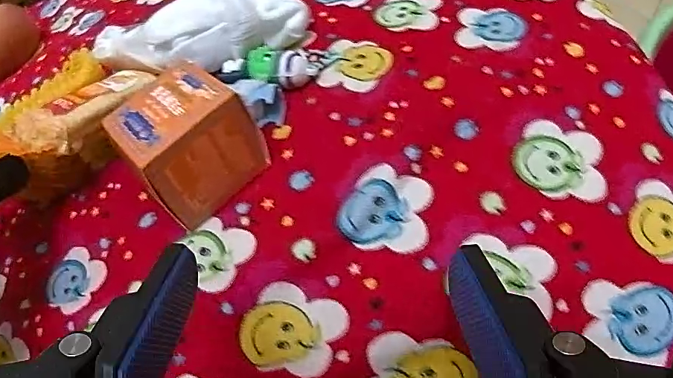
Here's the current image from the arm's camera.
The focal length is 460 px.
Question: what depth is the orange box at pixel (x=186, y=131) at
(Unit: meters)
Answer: 0.162 meters

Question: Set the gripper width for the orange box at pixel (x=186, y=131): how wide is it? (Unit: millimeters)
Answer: 46 millimeters

